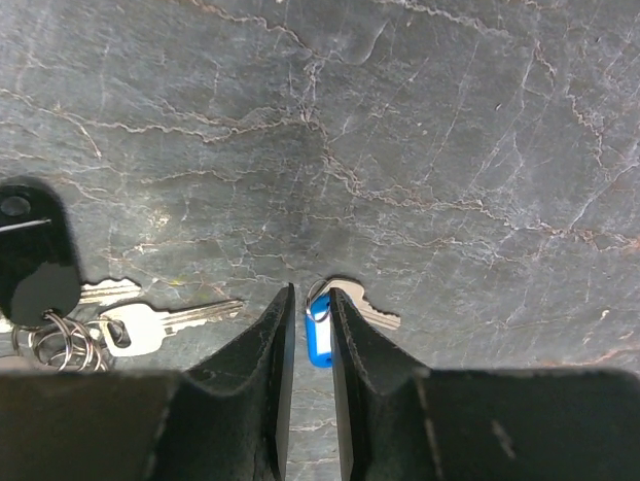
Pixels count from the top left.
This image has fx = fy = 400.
Input: Checking: how far is the surface at column 571, row 253 from the surface at column 534, row 310? Use centimeters.
Output: 4.0 centimetres
Input: Would the surface at column 376, row 184 be more than 8.5 centimetres from the camera in this shot?
Output: Yep
Input: Measure the straight-line distance from the surface at column 524, row 202 to the surface at column 364, row 218. Use centimeters.
Output: 7.5 centimetres
Input: What's the depth to the surface at column 524, row 202? Use centimeters.
Output: 17.4 centimetres
